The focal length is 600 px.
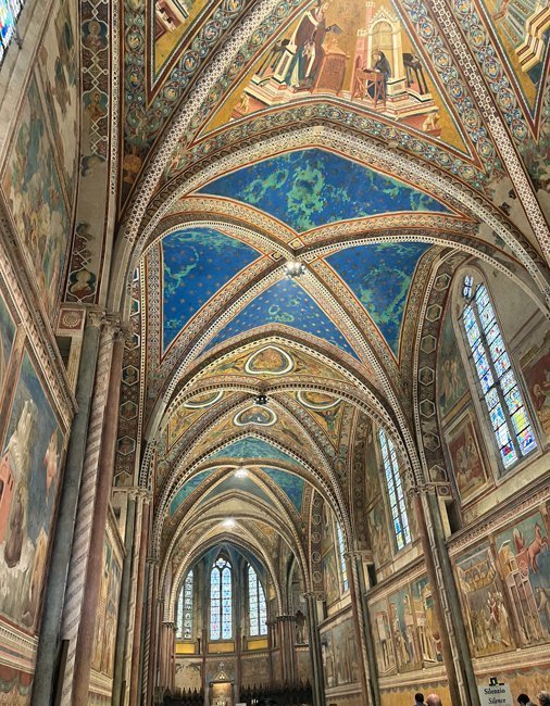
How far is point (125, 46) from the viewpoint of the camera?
7.95 metres

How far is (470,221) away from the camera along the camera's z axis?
11.3 metres

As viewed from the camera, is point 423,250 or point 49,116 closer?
point 49,116

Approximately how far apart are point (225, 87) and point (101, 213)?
9.42 feet

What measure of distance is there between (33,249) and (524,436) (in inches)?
360

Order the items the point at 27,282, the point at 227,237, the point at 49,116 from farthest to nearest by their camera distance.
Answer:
the point at 227,237
the point at 49,116
the point at 27,282

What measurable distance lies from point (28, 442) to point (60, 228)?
3008 millimetres

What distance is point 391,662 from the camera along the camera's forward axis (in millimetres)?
16453

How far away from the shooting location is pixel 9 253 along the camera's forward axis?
15.0ft

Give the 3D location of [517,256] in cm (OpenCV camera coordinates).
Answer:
(417, -165, 1027)

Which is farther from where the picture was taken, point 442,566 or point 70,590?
point 442,566

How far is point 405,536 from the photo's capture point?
16.4 m

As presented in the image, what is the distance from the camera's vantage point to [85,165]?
323 inches

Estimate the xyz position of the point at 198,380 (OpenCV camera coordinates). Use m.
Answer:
(-2.11, 0.76, 16.52)

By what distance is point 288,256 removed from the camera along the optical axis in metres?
12.9

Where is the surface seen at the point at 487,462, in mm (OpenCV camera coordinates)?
(4424, 2274, 12461)

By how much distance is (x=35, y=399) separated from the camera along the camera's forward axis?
206 inches

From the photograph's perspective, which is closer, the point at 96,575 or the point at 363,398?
the point at 96,575

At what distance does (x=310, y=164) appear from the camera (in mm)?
11336

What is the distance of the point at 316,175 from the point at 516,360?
5.24m

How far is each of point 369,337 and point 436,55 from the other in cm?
709

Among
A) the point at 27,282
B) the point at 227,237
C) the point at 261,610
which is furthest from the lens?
the point at 261,610

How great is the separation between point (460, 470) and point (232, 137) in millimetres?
8901
